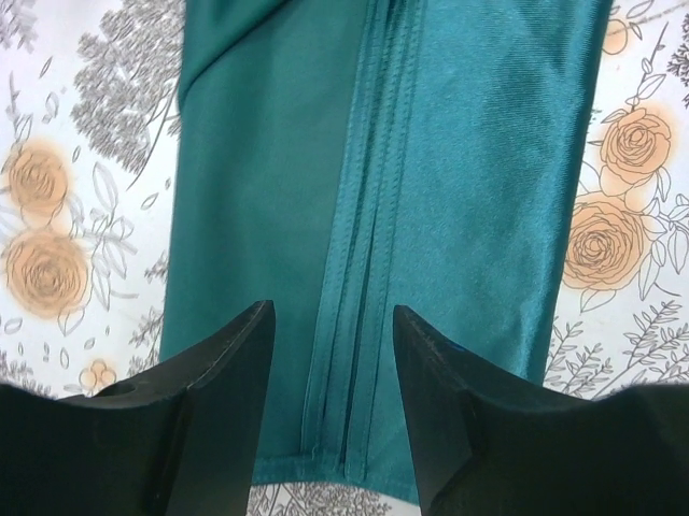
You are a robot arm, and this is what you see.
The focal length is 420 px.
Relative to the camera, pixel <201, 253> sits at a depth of 0.169 meters.
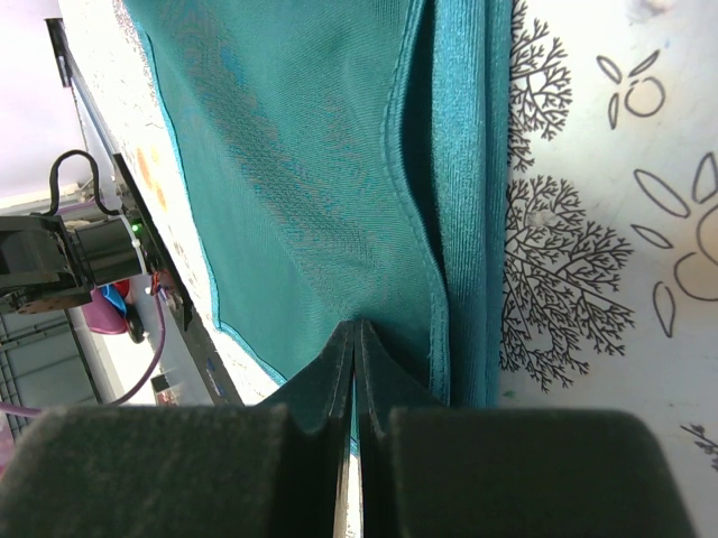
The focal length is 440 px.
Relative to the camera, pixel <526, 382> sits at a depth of 0.103 meters.
